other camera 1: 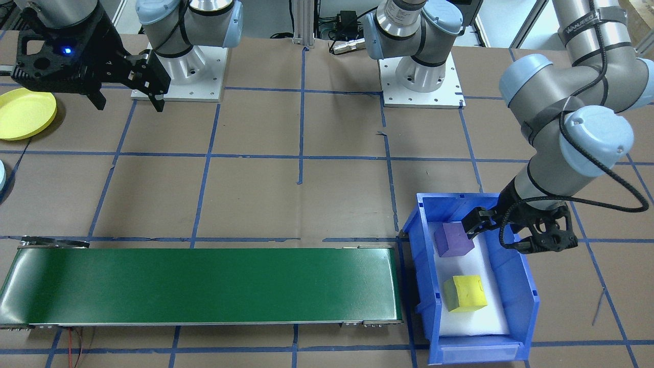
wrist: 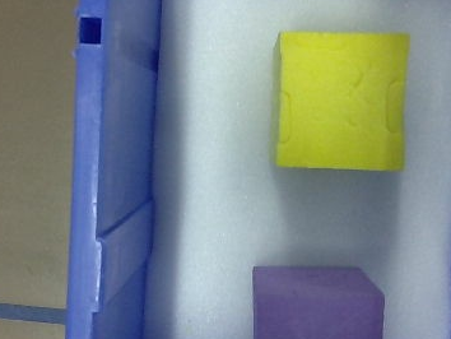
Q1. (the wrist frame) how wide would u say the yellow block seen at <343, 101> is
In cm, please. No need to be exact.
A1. approx. 6 cm

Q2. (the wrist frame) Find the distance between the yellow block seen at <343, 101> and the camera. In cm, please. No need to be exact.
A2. approx. 27 cm

